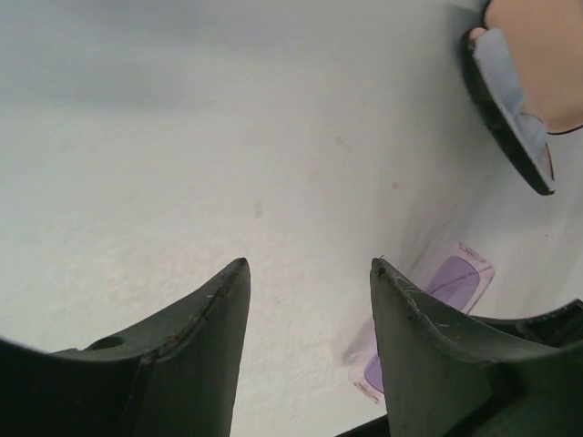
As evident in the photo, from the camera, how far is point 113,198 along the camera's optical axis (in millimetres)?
194

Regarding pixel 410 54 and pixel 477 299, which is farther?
pixel 477 299

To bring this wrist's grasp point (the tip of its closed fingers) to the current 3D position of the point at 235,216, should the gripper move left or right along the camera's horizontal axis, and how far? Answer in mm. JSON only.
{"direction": "left", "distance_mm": 39}

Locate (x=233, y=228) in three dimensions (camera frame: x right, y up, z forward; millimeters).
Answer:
(-33, -6, 230)

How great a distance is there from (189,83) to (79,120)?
0.05m

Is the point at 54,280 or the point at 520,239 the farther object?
the point at 520,239

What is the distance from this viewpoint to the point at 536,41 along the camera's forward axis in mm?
264

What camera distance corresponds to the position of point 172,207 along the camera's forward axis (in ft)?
0.69

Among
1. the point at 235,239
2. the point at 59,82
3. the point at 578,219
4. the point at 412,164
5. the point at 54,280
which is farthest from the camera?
the point at 578,219

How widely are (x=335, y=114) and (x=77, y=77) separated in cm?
13.3

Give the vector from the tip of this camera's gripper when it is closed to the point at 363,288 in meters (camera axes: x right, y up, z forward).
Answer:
(0.050, -0.036, 0.155)

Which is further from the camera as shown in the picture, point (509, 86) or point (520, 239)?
point (520, 239)

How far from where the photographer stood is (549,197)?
385 mm

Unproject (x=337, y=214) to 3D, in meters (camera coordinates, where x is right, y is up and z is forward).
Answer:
(0.031, 0.003, 0.263)

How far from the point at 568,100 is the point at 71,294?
369mm

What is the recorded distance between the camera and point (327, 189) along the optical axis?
251 mm

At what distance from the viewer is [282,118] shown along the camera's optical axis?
21.9 centimetres

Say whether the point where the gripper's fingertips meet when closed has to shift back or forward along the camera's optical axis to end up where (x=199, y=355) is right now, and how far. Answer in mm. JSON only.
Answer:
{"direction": "back", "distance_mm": 67}

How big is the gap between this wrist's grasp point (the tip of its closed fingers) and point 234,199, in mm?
89

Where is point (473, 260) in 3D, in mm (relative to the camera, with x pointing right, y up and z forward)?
(171, -40, 358)

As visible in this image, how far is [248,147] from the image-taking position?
21.6 centimetres

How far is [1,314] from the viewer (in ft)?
0.63

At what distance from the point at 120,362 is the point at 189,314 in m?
0.04

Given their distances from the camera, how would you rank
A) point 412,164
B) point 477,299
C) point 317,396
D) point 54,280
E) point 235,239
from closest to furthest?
point 54,280
point 235,239
point 412,164
point 317,396
point 477,299

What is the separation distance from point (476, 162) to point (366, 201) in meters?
0.11

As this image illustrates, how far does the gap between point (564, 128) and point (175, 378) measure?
0.36 m

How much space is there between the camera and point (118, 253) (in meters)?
0.21
